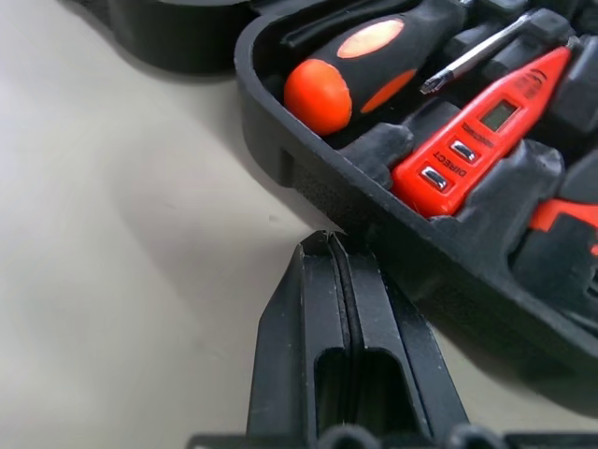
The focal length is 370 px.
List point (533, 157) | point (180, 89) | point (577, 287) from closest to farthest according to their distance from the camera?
point (577, 287) → point (533, 157) → point (180, 89)

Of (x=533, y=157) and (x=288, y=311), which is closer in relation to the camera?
(x=288, y=311)

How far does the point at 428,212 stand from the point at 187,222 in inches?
2.52

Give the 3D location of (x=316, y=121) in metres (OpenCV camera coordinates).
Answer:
(0.005, -0.030, 0.106)

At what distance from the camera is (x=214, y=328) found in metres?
0.090

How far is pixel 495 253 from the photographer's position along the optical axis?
3.31 inches

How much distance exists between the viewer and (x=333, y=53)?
106 mm

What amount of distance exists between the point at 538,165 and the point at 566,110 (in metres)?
0.032

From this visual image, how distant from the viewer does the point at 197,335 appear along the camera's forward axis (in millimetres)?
88

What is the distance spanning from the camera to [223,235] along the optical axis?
4.02 inches

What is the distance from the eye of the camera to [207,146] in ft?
0.378

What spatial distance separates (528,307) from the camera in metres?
0.073

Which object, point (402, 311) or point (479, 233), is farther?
point (479, 233)

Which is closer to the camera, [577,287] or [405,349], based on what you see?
[405,349]

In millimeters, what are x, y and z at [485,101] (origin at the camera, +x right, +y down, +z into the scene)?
(57, -38, 112)

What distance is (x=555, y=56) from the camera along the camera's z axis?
0.411 ft

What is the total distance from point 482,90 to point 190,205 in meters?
0.102

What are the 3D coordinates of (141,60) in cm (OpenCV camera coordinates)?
(-5.4, -5.7, 12.7)

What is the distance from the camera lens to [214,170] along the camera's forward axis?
0.112m

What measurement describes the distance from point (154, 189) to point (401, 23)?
9.1 cm

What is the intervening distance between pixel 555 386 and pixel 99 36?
17.3cm

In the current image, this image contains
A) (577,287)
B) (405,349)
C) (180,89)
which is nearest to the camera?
(405,349)
